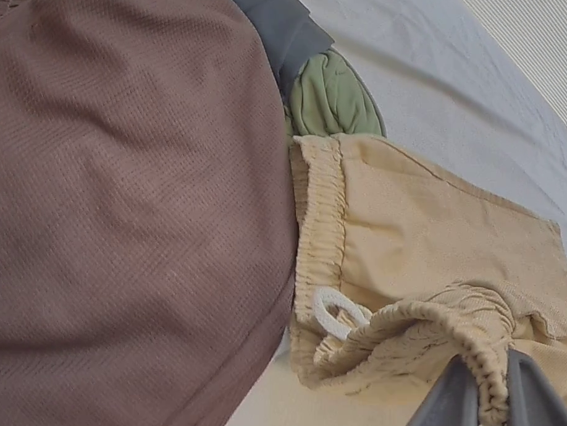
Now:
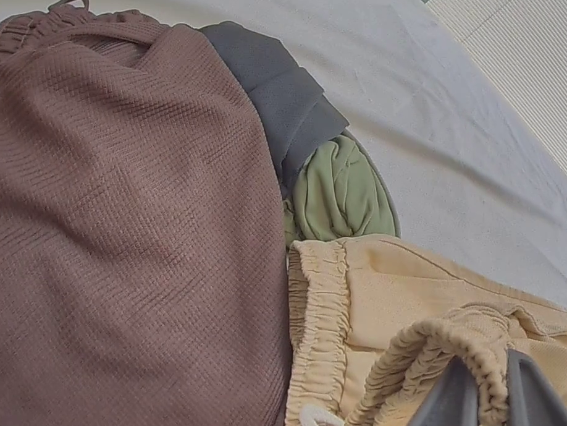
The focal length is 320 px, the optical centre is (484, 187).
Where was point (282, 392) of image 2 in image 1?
[291, 258]
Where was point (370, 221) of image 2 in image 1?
[358, 121]
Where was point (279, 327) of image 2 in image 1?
[286, 202]
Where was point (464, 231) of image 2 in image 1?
[446, 142]
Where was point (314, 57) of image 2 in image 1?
out of view
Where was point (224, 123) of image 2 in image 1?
[229, 37]
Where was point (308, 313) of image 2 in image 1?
[310, 190]
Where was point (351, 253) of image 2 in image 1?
[344, 145]
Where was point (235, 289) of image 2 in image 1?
[247, 172]
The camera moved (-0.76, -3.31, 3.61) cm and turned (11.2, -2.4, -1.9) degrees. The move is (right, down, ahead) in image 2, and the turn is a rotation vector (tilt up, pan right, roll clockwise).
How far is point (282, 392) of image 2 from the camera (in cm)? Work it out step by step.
Same point in image 1: (291, 258)
Lens distortion: too large to triangulate
Depth ~ 13.0 cm
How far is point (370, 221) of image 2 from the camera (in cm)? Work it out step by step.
Same point in image 1: (358, 121)
Lens distortion: too large to triangulate
Depth ~ 23.9 cm
